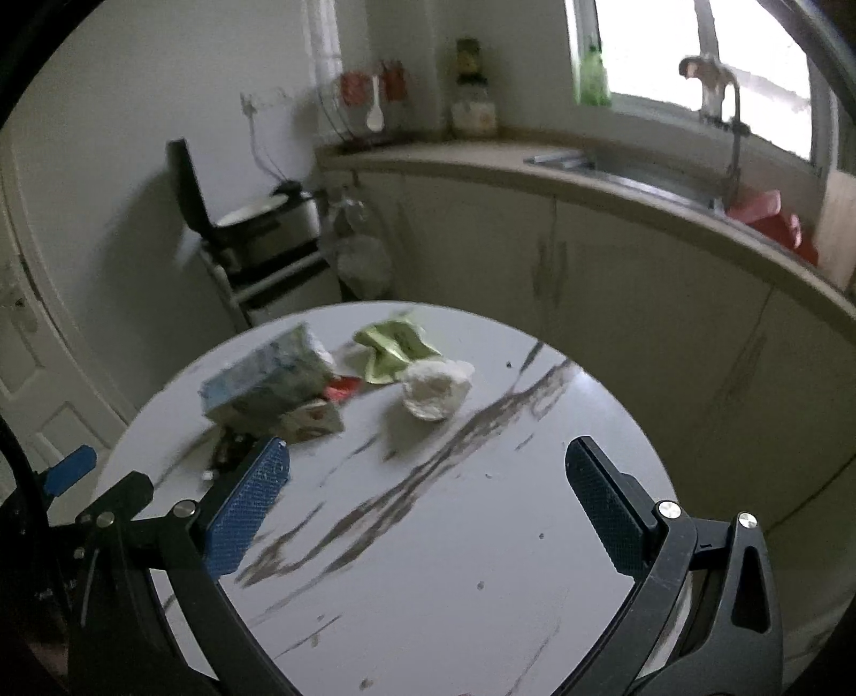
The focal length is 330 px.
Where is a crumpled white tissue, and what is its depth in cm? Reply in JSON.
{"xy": [434, 388], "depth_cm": 25.6}
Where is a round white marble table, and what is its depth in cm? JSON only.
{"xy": [455, 535], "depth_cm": 19.2}
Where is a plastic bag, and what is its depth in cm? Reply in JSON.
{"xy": [364, 257], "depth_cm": 80.5}
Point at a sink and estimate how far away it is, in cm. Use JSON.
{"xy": [632, 166], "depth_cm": 78.4}
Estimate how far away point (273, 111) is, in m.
0.813
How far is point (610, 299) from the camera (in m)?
0.551
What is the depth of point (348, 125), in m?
0.939
